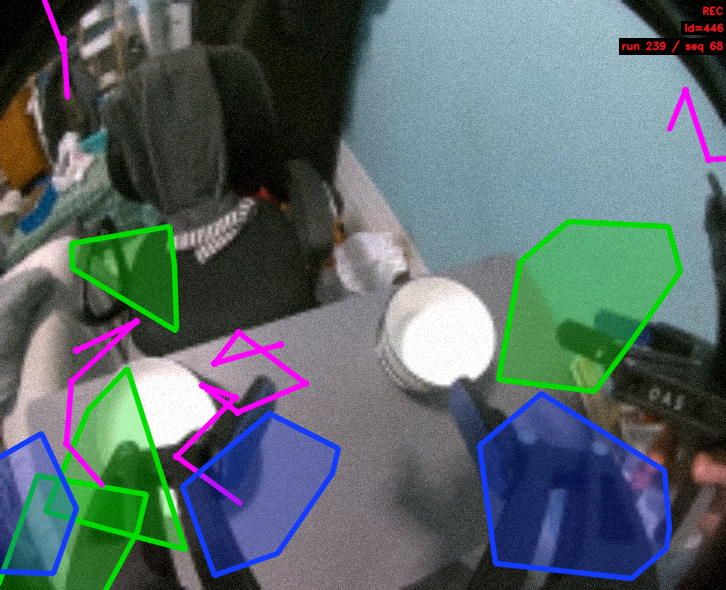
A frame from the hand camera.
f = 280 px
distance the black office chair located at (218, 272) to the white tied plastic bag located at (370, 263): 42 centimeters
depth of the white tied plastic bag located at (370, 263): 79 centimeters
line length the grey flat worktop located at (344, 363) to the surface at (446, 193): 45 centimeters
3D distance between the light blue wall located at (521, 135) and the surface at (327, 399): 48 centimeters
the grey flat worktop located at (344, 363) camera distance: 32 centimeters
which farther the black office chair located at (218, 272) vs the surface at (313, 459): the black office chair located at (218, 272)
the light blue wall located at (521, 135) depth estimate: 33 centimeters
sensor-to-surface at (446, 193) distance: 56 centimeters
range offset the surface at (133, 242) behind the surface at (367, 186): 16 centimeters
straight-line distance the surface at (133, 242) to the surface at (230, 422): 155 centimeters
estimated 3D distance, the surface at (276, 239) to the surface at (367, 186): 42 centimeters
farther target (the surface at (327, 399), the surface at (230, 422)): the surface at (327, 399)
